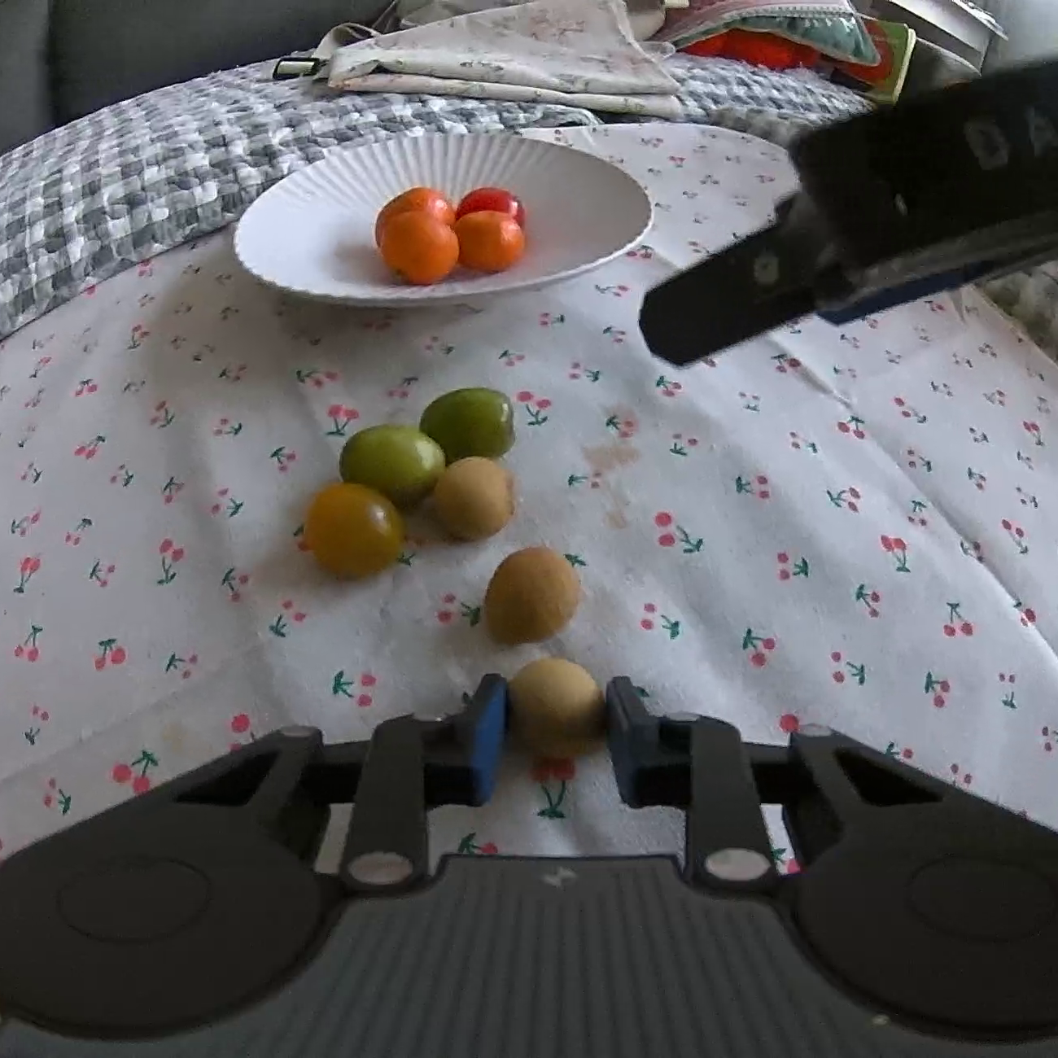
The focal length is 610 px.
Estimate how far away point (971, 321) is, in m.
0.30
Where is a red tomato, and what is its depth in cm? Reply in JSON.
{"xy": [490, 203], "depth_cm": 27.8}
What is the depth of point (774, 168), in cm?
37.6
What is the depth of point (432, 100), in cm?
36.4
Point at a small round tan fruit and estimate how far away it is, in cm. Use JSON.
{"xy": [554, 706], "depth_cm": 13.8}
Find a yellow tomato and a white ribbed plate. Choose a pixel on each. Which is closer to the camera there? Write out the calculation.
Yellow tomato: at (354, 530), depth ~ 17.6 cm
White ribbed plate: at (305, 237), depth ~ 26.8 cm
Depths: 17.6 < 26.8
Closer to the camera: yellow tomato
